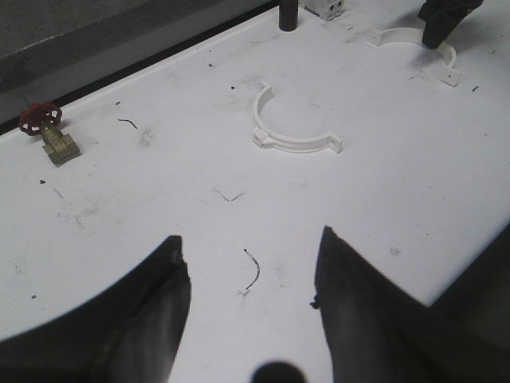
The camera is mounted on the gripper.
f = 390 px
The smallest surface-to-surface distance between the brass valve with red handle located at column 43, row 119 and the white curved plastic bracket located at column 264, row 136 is 20.9 centimetres.
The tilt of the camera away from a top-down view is 36 degrees.
